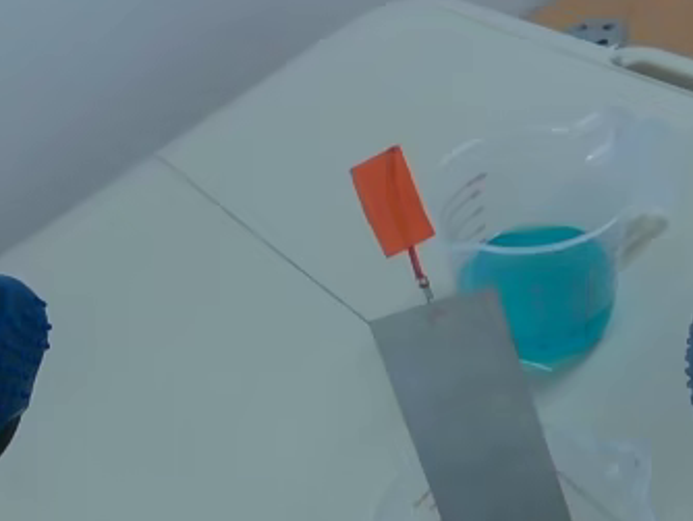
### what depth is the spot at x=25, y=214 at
About 74.2 centimetres from the camera.

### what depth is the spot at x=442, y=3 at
About 69.5 centimetres from the camera.

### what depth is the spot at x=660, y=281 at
About 43.3 centimetres from the camera.

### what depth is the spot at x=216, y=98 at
About 81.8 centimetres from the camera.

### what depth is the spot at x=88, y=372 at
About 49.4 centimetres from the camera.

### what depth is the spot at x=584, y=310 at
About 39.1 centimetres from the camera.

